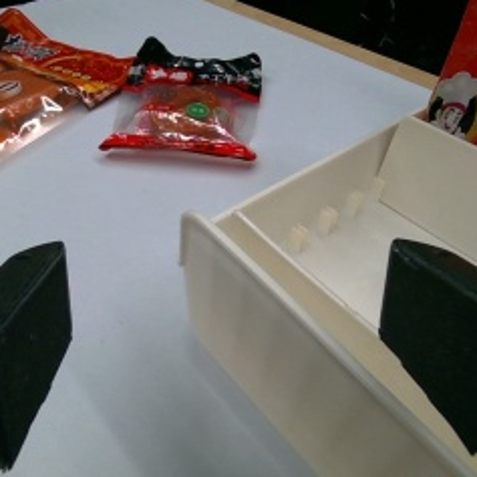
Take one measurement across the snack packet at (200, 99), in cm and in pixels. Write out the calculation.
True size ≈ 10.8 cm
Edge pixels: (128, 93), (256, 105)
Size in the image = √((256 - 128)² + (105 - 93)²) = 129 px
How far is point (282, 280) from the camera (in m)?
0.173
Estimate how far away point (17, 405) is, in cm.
7.1
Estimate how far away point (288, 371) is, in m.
0.139
